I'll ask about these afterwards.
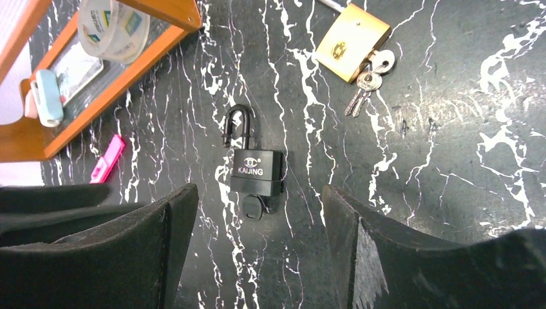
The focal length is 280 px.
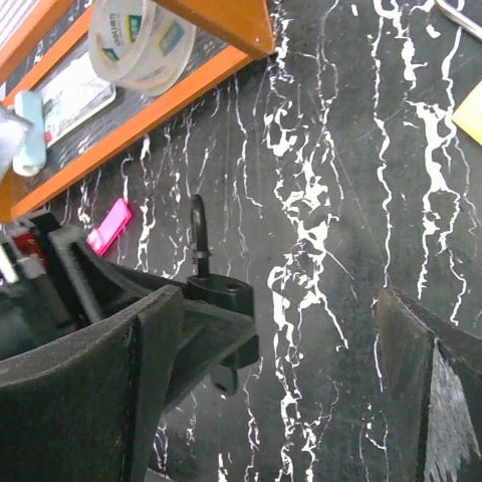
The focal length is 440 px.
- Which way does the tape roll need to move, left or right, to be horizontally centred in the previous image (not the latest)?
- right
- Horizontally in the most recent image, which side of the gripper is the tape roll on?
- left
